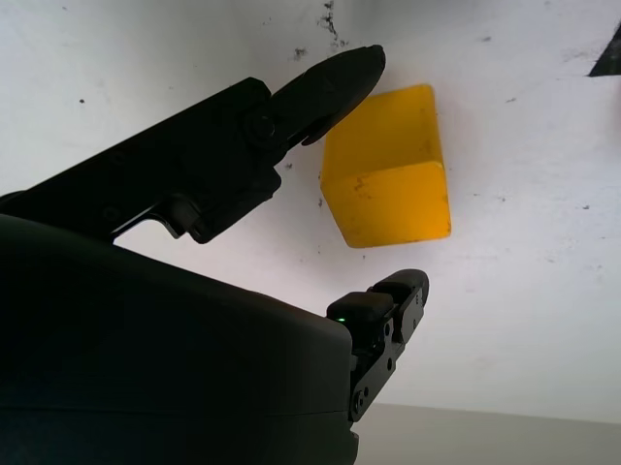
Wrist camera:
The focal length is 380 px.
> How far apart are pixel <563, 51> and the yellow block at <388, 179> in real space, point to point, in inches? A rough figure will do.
3 in
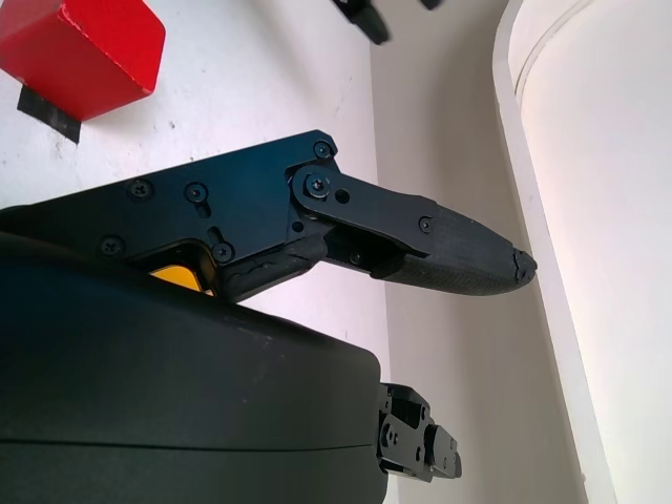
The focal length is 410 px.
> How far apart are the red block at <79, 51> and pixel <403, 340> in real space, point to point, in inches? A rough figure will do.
27 in
